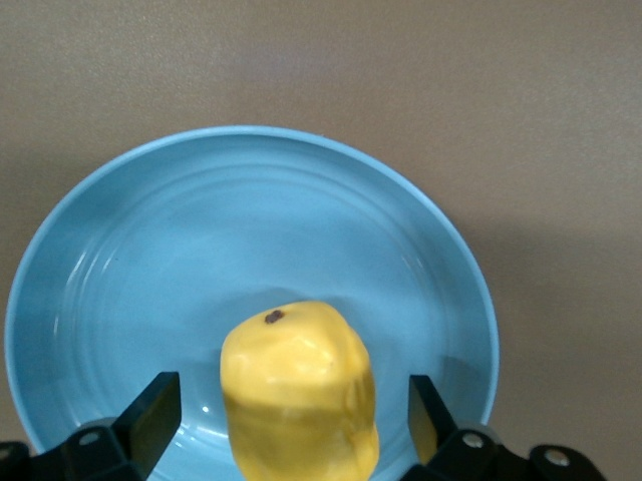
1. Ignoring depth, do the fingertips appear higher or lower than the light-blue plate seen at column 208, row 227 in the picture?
lower
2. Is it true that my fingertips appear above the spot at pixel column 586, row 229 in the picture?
no
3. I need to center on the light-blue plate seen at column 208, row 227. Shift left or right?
left
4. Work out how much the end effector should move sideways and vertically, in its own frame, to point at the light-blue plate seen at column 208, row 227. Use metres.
0.038 left, 0.065 up
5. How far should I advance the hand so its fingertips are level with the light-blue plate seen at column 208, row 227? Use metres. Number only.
0.007
